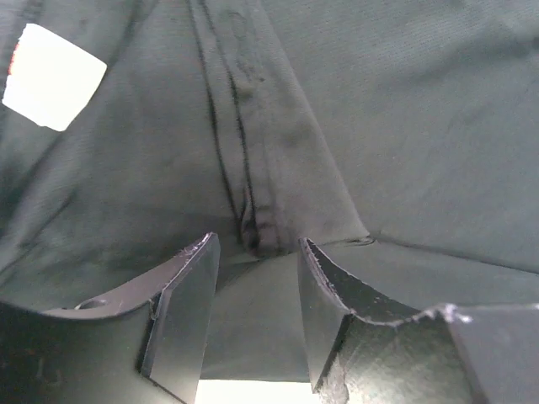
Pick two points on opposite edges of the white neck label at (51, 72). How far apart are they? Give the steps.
Actual size ≈ 3.1 cm
Endpoints: (26, 117), (69, 42)
Size in pixels = √((69 - 26)² + (117 - 42)²) = 86 px
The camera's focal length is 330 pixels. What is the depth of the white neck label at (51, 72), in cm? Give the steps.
Distance from the camera = focal length × actual size / size in pixels = 330 × 3.1 / 86 = 11.9 cm
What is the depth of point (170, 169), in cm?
14.5
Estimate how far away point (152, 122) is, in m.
0.137
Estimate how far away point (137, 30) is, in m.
0.125
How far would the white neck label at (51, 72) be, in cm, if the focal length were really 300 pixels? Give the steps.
Distance from the camera = focal length × actual size / size in pixels = 300 × 3.1 / 86 = 10.8 cm
